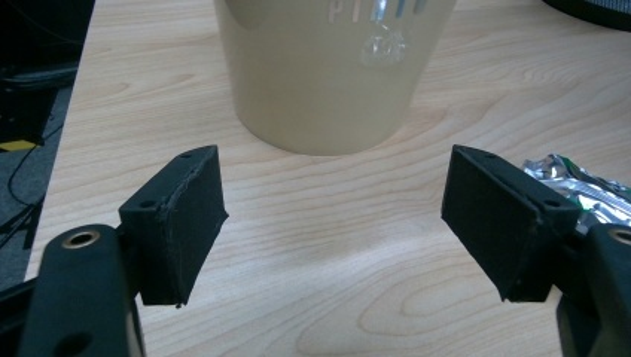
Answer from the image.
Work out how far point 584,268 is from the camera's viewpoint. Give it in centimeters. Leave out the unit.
6.5
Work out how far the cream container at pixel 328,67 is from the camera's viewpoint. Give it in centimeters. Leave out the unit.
16.8
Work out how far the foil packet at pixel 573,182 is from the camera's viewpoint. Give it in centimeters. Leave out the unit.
17.5
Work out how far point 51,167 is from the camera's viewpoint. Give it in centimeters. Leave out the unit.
101.6
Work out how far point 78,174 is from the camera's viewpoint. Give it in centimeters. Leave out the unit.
19.4
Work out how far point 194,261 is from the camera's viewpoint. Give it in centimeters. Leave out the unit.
8.3
